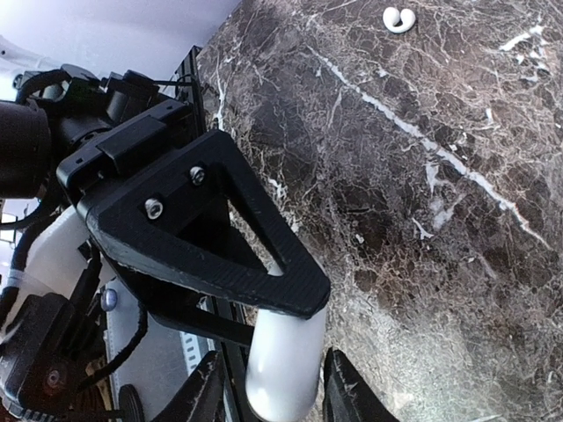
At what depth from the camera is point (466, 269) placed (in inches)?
5.74

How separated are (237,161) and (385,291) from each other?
13.1 centimetres

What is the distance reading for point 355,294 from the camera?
19.7cm

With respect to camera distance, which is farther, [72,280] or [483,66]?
[483,66]

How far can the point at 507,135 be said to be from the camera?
13.8 cm

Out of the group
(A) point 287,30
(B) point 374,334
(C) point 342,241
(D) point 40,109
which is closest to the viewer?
(D) point 40,109

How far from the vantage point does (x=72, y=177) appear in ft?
0.298

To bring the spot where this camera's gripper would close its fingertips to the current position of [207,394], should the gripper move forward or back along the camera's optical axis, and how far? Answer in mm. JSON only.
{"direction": "back", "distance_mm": 24}

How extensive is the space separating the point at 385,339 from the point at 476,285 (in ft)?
0.220

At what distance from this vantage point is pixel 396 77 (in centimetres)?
20.2

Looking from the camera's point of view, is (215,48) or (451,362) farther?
(215,48)

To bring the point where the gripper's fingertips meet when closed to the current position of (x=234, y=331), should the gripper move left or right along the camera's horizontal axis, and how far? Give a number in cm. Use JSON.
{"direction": "left", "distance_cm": 1.8}

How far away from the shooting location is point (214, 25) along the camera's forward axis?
1.677 feet

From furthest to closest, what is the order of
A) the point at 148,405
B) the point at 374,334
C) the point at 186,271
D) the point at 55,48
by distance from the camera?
the point at 55,48 > the point at 148,405 > the point at 374,334 > the point at 186,271

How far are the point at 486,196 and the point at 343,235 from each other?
0.103m

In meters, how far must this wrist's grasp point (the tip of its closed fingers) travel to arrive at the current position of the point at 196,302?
0.061

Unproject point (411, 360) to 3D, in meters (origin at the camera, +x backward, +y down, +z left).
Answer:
(-0.157, 0.091, -0.085)

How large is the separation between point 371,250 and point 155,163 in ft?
0.486

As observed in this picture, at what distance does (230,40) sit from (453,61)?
35.9 cm

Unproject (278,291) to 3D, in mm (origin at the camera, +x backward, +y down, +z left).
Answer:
(-89, 24, -2)

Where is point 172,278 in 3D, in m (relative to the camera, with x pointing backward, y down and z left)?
(-0.092, 0.021, 0.032)

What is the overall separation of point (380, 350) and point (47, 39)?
28.37 inches

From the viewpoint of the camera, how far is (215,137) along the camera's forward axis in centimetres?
11.4

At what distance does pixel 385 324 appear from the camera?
0.576 feet

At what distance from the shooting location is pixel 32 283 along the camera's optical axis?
0.094 metres

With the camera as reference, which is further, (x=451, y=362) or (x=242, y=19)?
(x=242, y=19)

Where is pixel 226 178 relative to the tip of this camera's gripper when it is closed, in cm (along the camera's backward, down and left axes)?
(-1.9, -6.5, 1.8)
